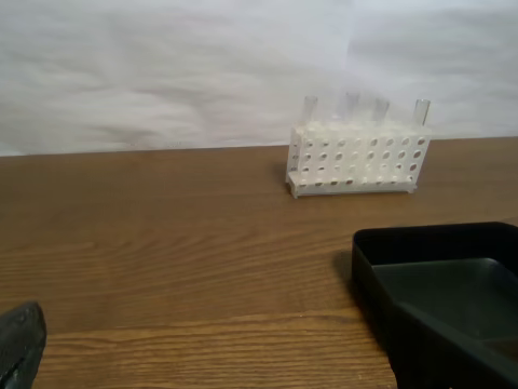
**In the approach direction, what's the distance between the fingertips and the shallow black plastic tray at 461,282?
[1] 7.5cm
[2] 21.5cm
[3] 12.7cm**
2

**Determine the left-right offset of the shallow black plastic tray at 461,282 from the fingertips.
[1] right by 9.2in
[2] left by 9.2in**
1

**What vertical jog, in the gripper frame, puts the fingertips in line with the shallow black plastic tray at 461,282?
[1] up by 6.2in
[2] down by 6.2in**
2

